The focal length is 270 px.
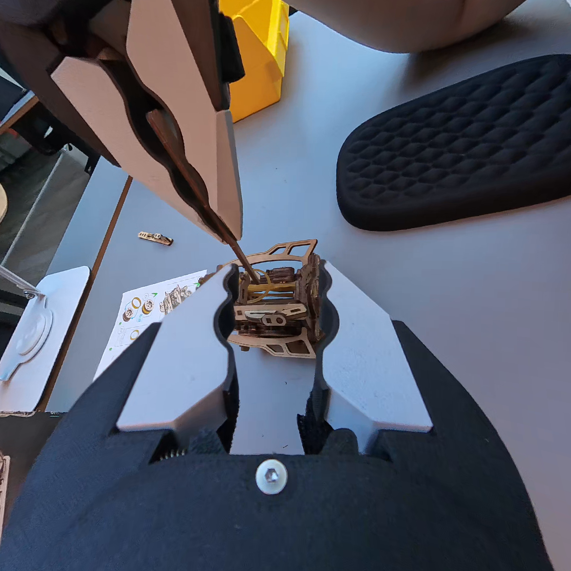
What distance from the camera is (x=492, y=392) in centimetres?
15.5

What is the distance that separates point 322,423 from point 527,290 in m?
0.153

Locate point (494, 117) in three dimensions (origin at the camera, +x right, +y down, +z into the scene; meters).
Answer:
(0.154, -0.123, 0.205)

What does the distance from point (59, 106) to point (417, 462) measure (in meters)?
0.185

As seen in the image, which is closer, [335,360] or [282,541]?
[282,541]

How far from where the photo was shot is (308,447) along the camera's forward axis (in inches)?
7.19

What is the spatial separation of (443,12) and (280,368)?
32.4cm

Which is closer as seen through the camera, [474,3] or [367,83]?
[474,3]

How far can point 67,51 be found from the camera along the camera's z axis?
0.112 metres

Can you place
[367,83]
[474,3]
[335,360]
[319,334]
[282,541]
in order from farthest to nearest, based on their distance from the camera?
[367,83]
[474,3]
[319,334]
[335,360]
[282,541]

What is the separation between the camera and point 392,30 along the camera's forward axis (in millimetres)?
240

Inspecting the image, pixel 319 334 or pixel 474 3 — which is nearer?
pixel 319 334

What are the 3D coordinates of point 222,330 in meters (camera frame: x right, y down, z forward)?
(-0.023, 0.017, 0.096)

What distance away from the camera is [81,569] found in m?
0.039

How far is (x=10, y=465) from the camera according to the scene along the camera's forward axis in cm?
24.8

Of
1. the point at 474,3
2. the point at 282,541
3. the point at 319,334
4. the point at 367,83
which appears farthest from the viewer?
the point at 367,83

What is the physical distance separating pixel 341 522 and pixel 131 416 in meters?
0.051

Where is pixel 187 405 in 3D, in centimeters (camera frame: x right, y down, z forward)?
(-2.4, 3.0, 6.6)

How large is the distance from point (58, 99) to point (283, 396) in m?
0.213

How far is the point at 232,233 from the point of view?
15.3cm

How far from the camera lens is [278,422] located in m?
0.199

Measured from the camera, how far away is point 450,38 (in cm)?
25.8

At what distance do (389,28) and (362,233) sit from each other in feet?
0.586
